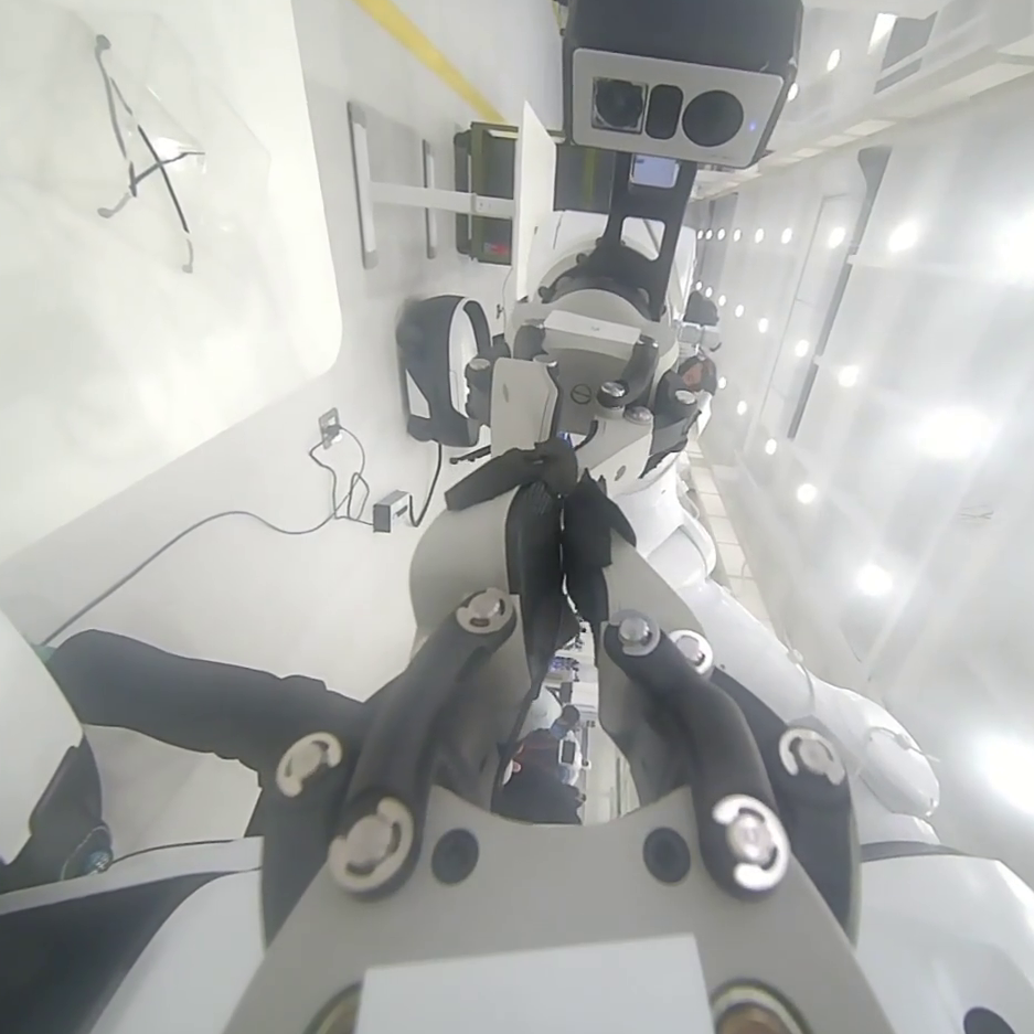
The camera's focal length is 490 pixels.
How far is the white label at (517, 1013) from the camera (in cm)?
4.5
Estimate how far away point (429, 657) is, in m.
0.09
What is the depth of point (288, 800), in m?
0.07
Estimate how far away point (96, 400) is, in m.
0.28
